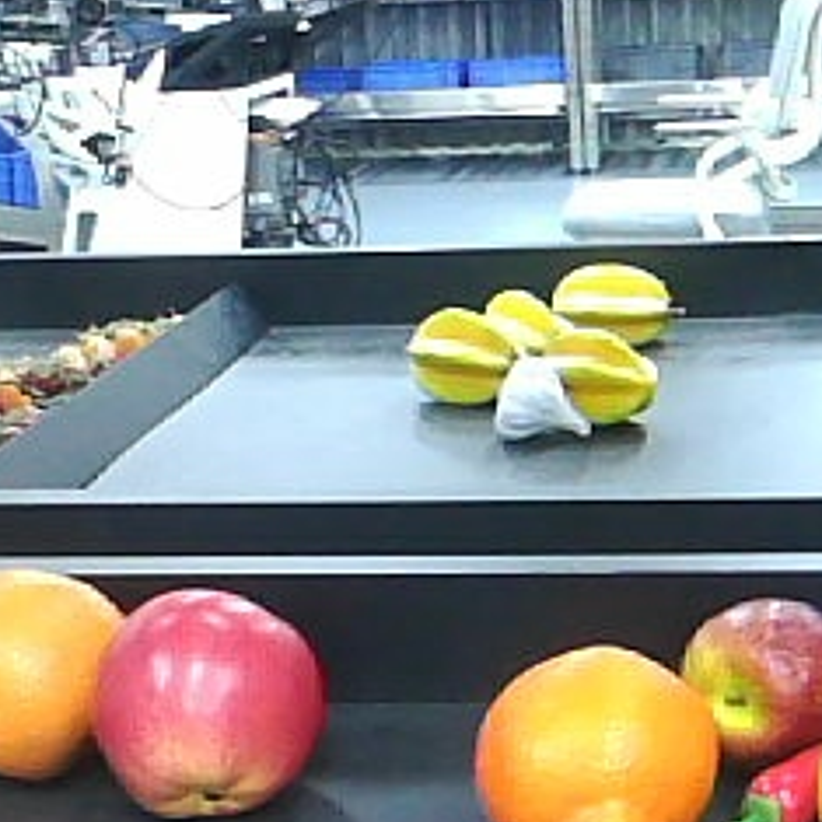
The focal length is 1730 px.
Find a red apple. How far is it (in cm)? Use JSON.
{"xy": [215, 683], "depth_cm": 71.6}
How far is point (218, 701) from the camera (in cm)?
71.5
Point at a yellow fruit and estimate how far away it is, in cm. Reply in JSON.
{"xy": [463, 358], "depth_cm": 132.9}
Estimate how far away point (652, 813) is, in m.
0.654
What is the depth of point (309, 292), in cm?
161.9
